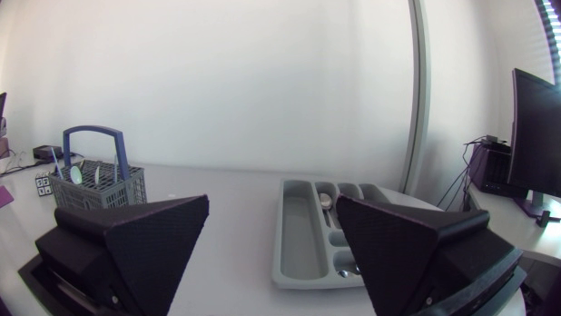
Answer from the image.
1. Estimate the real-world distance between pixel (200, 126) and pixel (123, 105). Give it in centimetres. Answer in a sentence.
The estimated distance from pixel (123, 105) to pixel (200, 126) is 39 cm.
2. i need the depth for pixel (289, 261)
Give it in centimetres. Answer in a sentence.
Pixel (289, 261) is at a depth of 33 cm.
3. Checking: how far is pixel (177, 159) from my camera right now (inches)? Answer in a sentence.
Pixel (177, 159) is at a depth of 31 in.
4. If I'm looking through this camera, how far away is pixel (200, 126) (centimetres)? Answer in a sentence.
Pixel (200, 126) sits 76 cm from the camera.
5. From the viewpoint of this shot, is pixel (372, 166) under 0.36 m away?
no
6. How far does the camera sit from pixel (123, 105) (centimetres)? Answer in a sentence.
In this image, the depth of pixel (123, 105) is roughly 70 cm.
